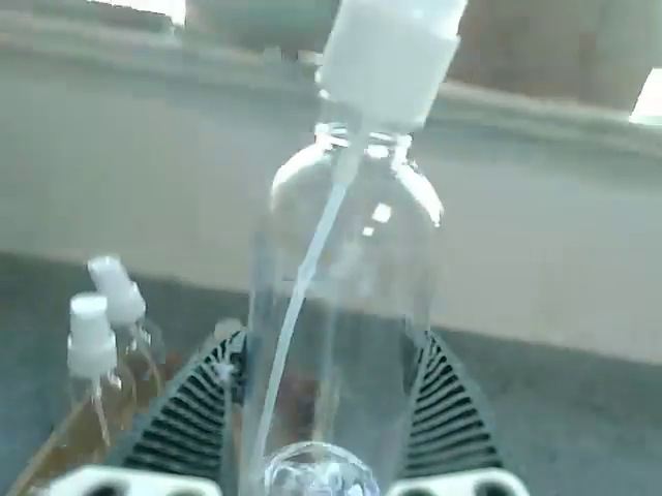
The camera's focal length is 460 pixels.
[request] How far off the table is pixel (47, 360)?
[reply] 0.0 cm
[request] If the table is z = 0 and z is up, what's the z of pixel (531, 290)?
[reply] 7.4 cm
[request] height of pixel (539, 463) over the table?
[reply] 0.0 cm
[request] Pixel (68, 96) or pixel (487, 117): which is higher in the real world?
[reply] pixel (487, 117)
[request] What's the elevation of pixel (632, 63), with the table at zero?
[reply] 31.0 cm
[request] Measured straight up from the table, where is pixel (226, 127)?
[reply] 18.8 cm
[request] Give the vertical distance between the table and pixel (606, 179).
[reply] 20.6 cm
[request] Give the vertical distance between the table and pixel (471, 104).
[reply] 25.3 cm
